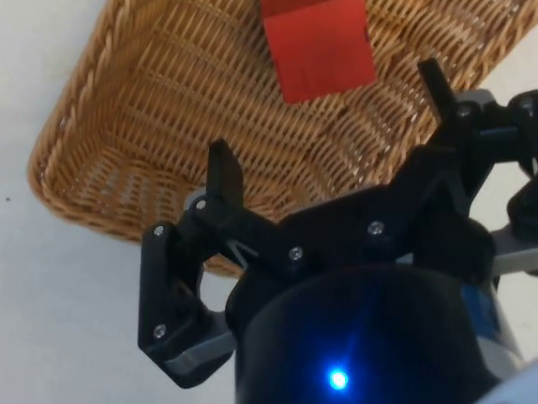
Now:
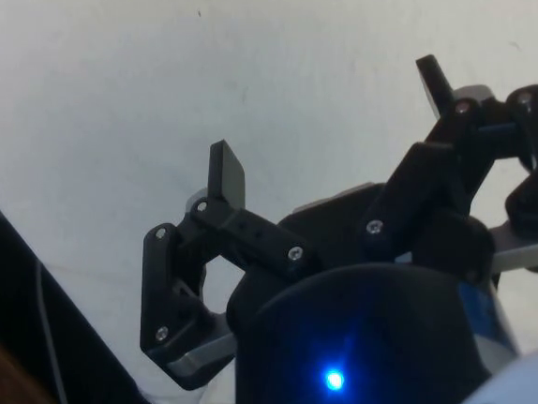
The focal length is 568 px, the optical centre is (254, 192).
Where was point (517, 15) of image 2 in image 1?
[525, 305]
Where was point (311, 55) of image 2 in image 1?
hidden
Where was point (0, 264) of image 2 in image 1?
out of view
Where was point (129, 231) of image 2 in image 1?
out of view
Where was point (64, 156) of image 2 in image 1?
out of view
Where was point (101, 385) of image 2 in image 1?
out of view
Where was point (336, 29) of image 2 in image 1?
hidden
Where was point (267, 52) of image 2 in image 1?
hidden
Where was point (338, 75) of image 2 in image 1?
hidden
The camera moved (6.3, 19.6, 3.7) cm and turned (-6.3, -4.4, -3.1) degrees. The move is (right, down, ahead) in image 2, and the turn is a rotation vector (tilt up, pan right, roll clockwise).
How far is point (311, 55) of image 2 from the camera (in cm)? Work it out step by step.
Same point in image 1: hidden, so can't triangulate
Depth by eye ≈ 48.6 cm
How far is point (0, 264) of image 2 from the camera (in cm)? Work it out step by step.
Same point in image 1: out of view, so can't triangulate
Depth by eye ≈ 78.2 cm
